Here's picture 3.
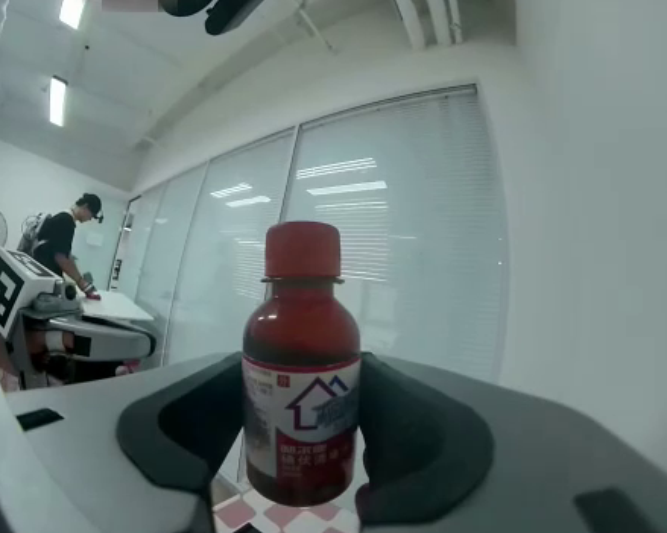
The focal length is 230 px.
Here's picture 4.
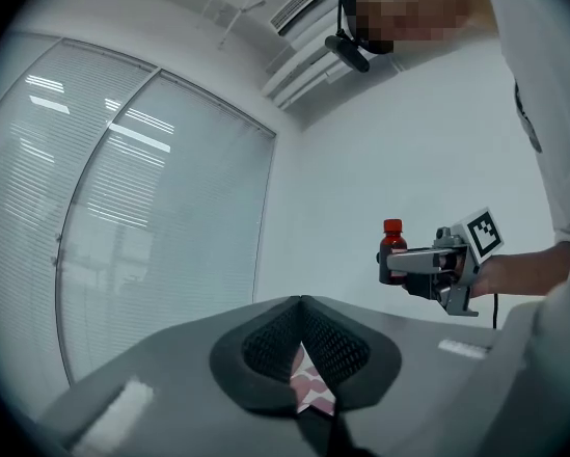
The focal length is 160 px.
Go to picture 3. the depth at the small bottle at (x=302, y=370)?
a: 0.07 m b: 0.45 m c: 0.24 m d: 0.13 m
a: 0.07 m
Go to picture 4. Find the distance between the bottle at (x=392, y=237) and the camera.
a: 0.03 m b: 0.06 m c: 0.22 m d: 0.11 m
c: 0.22 m
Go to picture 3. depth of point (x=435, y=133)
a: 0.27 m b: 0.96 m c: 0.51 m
b: 0.96 m
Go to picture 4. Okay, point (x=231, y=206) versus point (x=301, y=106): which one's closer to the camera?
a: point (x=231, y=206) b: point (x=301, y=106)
a: point (x=231, y=206)
